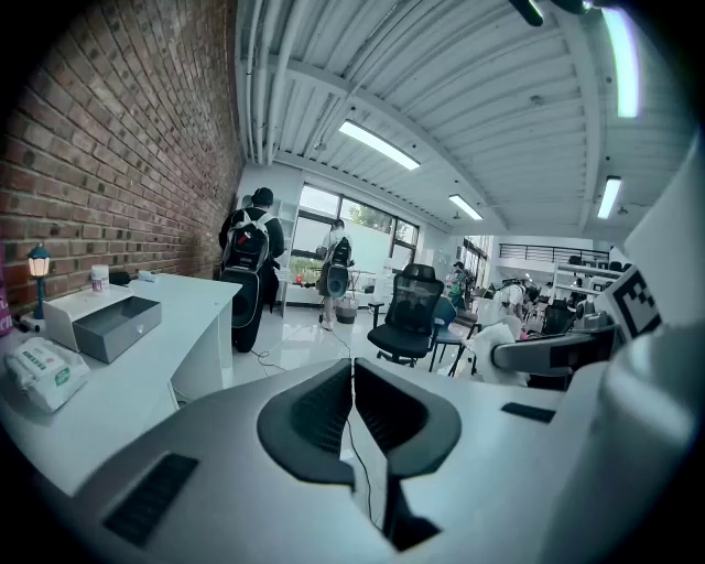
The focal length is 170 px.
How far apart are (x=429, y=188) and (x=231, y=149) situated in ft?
11.669

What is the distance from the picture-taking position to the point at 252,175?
2.458m

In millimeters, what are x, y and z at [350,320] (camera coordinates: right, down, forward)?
(1, 719, 2838)

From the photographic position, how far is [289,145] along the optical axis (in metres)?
2.418

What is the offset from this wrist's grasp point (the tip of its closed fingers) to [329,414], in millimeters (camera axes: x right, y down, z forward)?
(-18, 15, -40)

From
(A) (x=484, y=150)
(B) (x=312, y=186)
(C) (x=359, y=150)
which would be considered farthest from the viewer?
(B) (x=312, y=186)

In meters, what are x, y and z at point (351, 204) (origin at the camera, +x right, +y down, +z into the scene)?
(0.028, -1.756, 3.708)

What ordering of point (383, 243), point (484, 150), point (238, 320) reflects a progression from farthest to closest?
point (383, 243)
point (484, 150)
point (238, 320)

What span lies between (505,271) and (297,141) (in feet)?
19.430

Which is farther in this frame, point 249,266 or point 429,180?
point 429,180

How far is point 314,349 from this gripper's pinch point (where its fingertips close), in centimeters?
186.1

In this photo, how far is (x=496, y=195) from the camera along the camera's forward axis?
2.504 meters

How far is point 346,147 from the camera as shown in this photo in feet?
7.657

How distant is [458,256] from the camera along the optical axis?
4.512 meters

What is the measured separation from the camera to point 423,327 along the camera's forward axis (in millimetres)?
1528

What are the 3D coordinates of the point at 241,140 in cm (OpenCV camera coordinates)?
(-157.6, -200.7, 172.0)

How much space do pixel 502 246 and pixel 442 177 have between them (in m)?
3.125

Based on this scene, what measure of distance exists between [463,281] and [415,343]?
13.139ft

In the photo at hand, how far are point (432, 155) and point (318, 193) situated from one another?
2310mm

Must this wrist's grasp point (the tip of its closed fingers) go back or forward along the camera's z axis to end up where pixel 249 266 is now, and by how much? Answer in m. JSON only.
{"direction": "forward", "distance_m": 1.160}

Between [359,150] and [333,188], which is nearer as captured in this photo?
[359,150]

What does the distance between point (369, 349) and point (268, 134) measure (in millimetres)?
3134

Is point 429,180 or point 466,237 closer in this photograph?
point 429,180

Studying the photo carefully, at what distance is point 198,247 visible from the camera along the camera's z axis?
139.2cm

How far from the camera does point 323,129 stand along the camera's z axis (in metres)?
1.865

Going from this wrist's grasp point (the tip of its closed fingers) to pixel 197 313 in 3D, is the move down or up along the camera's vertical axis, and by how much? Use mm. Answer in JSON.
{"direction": "down", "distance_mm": 68}

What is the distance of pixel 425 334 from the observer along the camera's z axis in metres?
1.509
